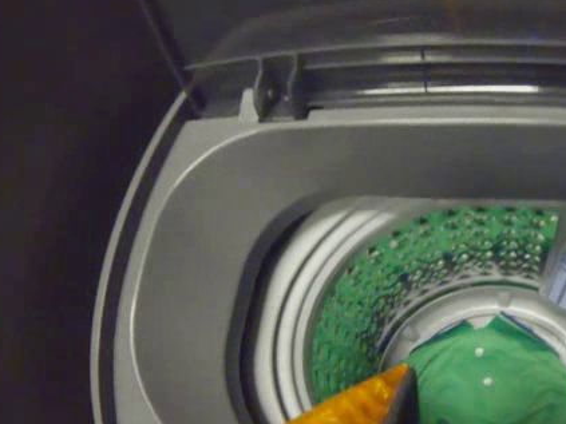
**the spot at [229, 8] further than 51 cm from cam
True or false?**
false

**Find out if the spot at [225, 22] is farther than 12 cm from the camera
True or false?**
true

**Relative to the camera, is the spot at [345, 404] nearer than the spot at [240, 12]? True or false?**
true

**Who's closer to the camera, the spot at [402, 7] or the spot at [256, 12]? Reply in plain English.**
That's the spot at [402, 7].

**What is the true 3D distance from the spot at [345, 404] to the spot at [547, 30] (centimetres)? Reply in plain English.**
Roughly 20.8 cm.

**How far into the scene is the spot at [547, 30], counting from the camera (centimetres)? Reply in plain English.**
16.3 cm or so.

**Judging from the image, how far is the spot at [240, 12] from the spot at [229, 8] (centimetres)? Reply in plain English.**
roughly 0.8 cm

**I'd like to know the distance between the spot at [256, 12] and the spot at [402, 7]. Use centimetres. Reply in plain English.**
I'd say 8.3 cm.

